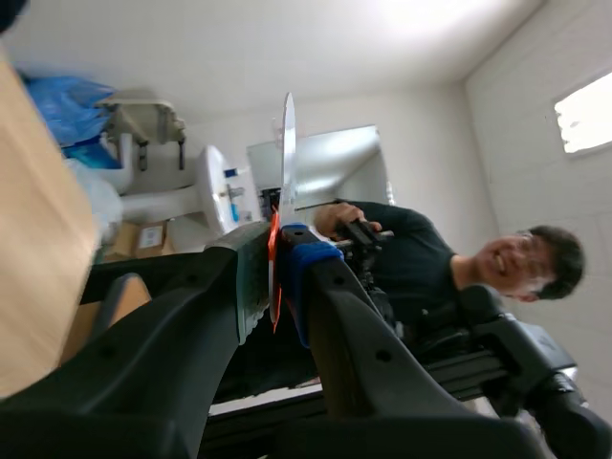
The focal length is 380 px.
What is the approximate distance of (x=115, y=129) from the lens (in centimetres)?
197.2

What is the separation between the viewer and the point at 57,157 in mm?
460

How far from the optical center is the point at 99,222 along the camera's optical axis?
1.915 m

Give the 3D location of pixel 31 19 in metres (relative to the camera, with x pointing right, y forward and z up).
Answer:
(-0.962, 1.266, 0.712)

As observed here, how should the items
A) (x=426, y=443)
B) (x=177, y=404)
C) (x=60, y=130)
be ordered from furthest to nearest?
(x=60, y=130) → (x=177, y=404) → (x=426, y=443)

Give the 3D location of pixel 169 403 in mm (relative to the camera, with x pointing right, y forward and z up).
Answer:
(-25, 65, -31)

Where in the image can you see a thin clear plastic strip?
(287, 153)

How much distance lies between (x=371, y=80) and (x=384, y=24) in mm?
532

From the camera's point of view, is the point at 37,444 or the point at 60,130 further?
the point at 60,130

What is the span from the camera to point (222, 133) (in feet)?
7.889

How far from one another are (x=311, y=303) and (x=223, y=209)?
213.7cm

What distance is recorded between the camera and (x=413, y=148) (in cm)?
239.9

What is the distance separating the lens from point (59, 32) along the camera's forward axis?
134.8 cm

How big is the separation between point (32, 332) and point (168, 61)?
1.590m

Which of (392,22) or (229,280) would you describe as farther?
(392,22)

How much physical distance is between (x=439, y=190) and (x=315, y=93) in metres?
0.993

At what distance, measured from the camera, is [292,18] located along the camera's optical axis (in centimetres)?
151.0

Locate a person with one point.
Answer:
(411, 269)

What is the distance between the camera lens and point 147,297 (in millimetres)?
665
